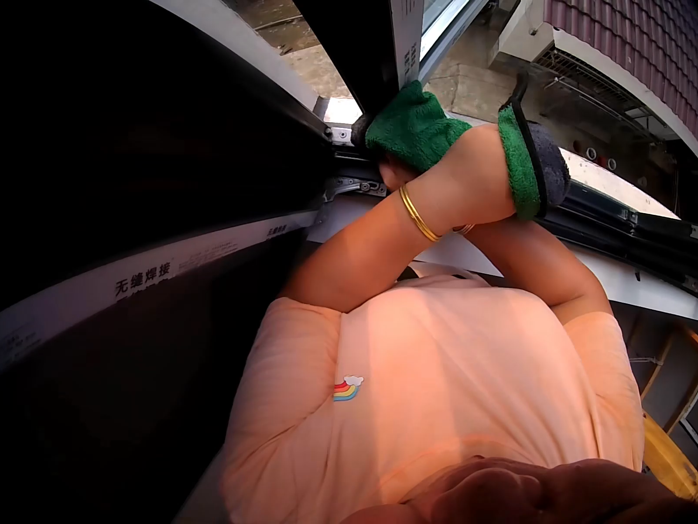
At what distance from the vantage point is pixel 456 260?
448mm

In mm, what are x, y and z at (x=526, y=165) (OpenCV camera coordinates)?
(132, -74, 159)

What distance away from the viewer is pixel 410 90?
0.23 metres

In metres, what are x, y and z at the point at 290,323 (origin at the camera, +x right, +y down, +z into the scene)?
(-0.057, 0.059, 0.249)

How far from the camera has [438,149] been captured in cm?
24.1

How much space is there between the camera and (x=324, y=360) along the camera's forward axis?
22.3cm

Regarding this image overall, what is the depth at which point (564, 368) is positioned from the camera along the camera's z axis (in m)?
0.16

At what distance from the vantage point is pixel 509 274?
282mm

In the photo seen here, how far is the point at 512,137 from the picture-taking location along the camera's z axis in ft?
0.54

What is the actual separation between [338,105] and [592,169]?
0.53 m

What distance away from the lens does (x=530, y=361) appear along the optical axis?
0.585 ft

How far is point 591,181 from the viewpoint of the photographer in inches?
13.55

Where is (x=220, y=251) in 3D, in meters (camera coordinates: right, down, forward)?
(-0.105, -0.008, 0.200)

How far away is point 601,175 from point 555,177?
1.293ft
